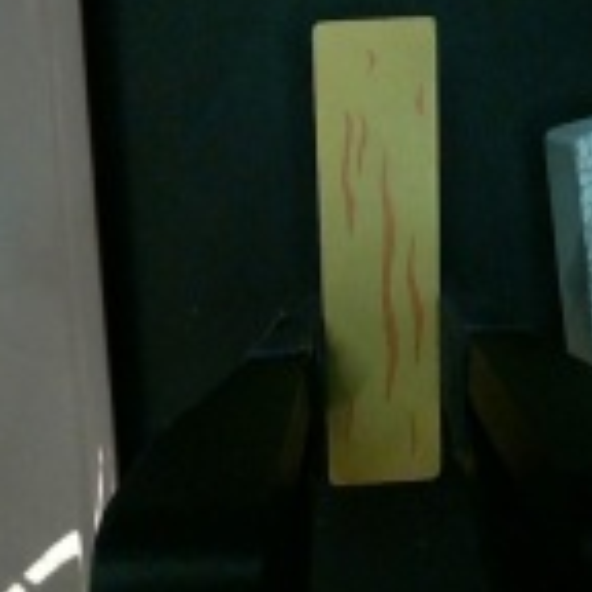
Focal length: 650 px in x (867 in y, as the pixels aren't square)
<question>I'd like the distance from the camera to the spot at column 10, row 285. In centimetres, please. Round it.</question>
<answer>Roughly 15 centimetres.</answer>
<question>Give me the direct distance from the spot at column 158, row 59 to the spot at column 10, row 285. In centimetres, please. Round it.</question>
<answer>Roughly 5 centimetres.</answer>
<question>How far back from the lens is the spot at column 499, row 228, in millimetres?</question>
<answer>Roughly 144 millimetres.</answer>
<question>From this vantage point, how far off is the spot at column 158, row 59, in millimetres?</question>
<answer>Roughly 143 millimetres.</answer>
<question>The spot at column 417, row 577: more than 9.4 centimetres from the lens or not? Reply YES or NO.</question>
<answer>YES.</answer>
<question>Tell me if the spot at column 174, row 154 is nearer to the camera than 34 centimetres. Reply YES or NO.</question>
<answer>YES.</answer>
